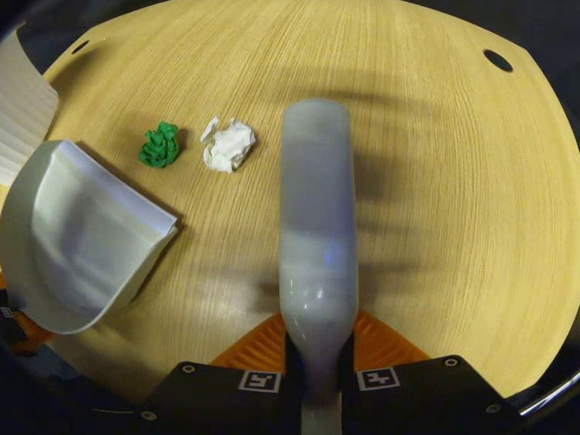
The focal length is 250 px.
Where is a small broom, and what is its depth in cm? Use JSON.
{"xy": [317, 206], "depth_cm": 10.8}
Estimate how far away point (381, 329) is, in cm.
10.5
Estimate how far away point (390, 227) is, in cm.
18.0
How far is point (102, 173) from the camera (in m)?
0.181
